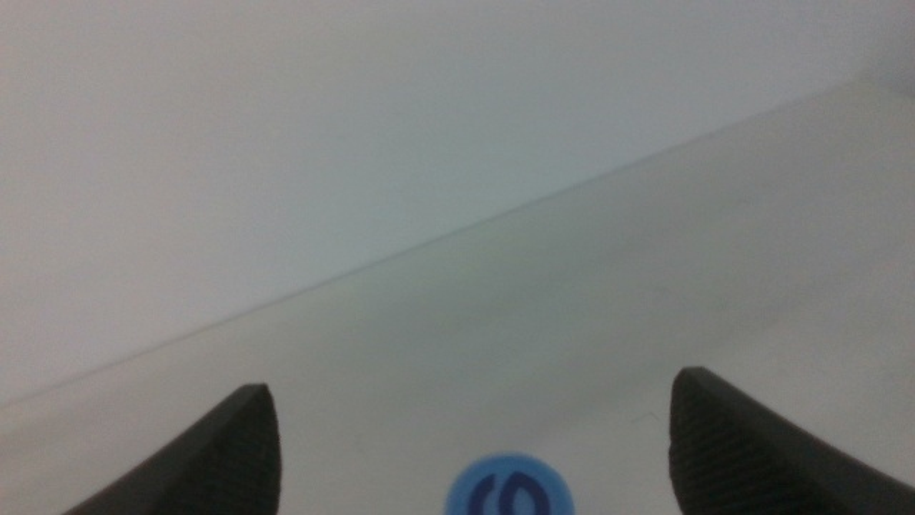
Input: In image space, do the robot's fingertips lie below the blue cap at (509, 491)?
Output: No
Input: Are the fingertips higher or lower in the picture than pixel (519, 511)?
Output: Higher
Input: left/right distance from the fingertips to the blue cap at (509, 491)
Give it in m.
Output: Right 0.025 m
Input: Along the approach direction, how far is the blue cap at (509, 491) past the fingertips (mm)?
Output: Approx. 188 mm
